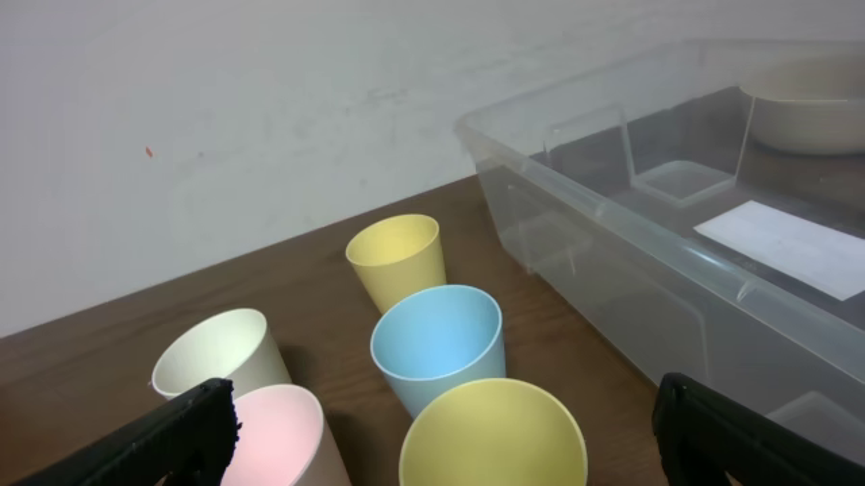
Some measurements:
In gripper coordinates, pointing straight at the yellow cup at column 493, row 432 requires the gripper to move down.
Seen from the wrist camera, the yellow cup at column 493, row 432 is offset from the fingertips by 30 mm to the right.
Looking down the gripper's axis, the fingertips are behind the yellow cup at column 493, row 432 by 87 mm.
